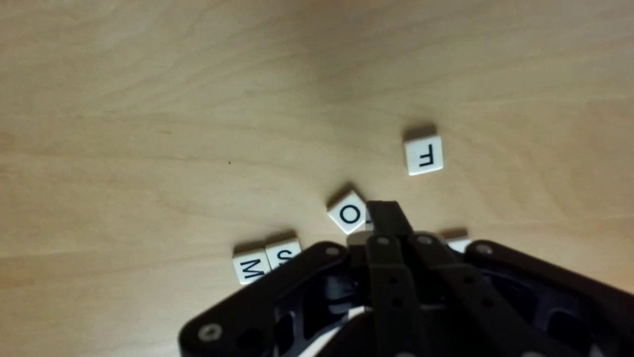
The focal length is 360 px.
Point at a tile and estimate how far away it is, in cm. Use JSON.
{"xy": [423, 149], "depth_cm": 18.6}
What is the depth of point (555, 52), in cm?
17.9
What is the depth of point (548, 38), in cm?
17.6
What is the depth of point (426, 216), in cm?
20.5
